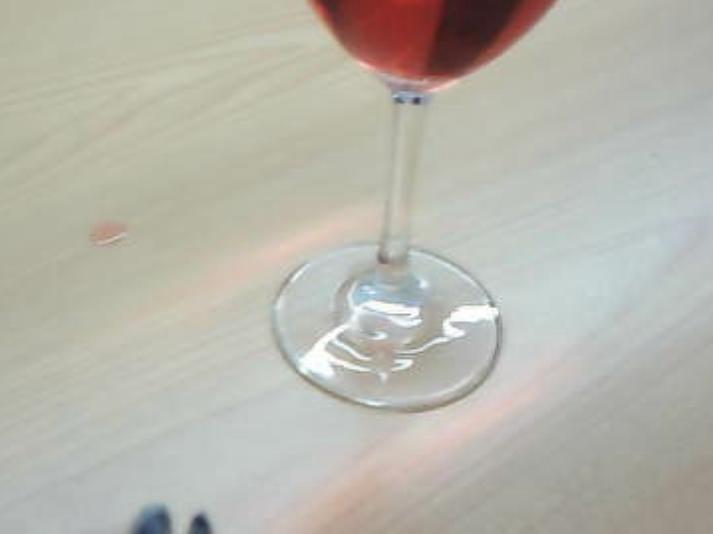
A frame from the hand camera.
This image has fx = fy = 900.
> How much extra depth does the surface at column 312, row 18 have over the surface at column 483, row 249?
(1) 6.2cm
(2) 64.9cm
(3) 29.7cm
(4) 13.5cm
4
> Between the surface at column 483, row 249 and the surface at column 171, row 308, how far is it?
(1) 11.4cm
(2) 6.0cm
(3) 21.8cm
(4) 3.1cm
1
> Length of the straight line joining the surface at column 300, row 312 and the surface at column 100, row 400?
(1) 7.1cm
(2) 4.0cm
1
> How far does the surface at column 416, row 487 lie from the point of view of this shot?
(1) 53.2cm
(2) 25.3cm
2
